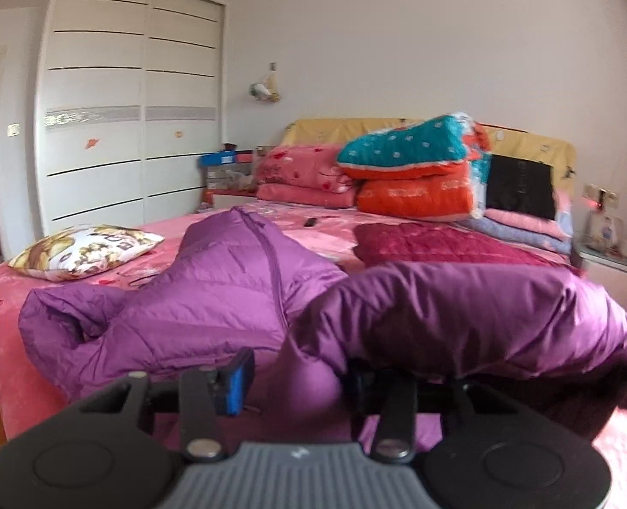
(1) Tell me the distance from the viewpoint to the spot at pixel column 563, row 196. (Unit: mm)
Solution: 1218 mm
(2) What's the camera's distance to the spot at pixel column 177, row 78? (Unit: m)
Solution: 2.074 m
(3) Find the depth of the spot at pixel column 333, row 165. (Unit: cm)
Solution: 160.5 cm
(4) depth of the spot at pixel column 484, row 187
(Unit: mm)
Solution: 1323 mm
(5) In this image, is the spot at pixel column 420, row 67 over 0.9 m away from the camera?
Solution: yes
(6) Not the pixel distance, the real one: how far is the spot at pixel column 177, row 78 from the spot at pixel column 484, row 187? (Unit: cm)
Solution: 225.0 cm
